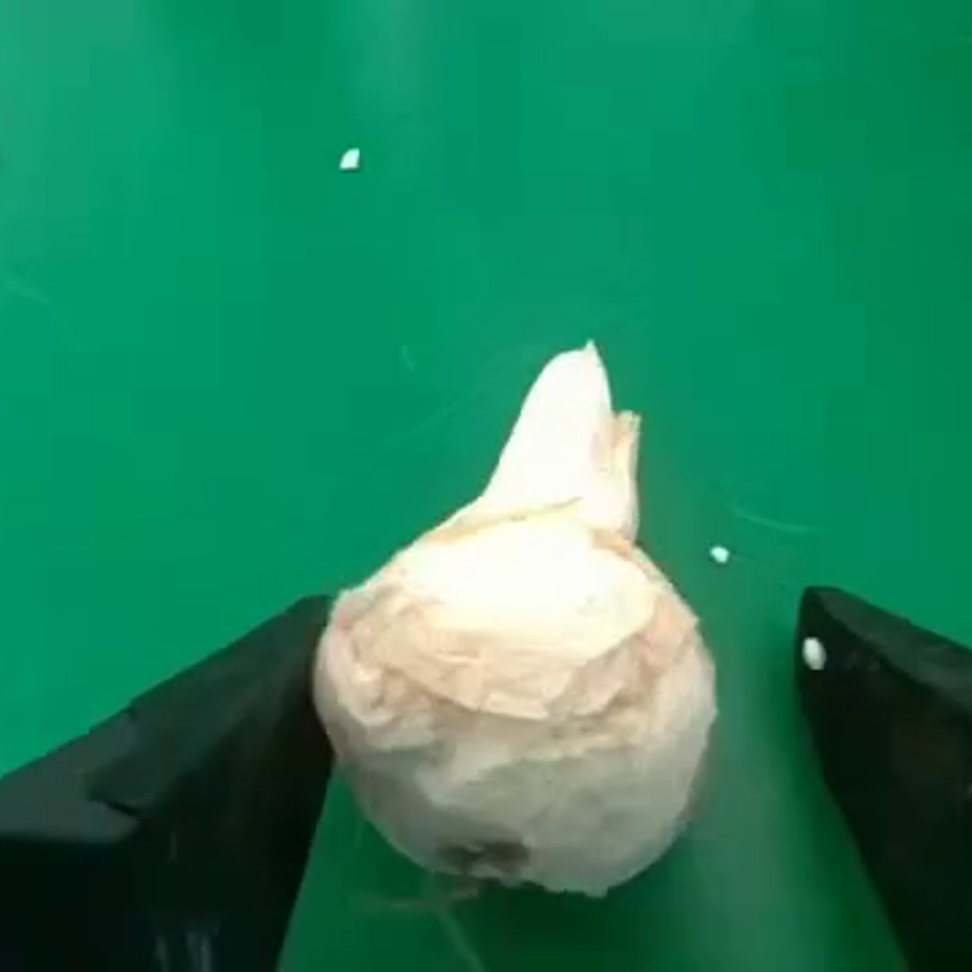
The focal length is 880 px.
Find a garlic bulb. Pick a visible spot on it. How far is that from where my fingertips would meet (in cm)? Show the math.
Where the fingertips would meet: at (562, 634), depth ≈ 10.9 cm
Garlic bulb: at (517, 703), depth ≈ 8.7 cm
Forward = object depth - fingertip depth = 8.7 - 10.9 = -2.2 cm
Right of the fingertips ≈ -0.7 cm
Down from the fingertips ≈ 0.3 cm
Total distance = √(forward² + right² + down²) = √((-2.2)² + (-0.7)² + 0.3²) = 2.3 cm
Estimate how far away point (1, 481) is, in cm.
14.3
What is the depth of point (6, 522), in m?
0.139
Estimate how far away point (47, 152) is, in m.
0.180
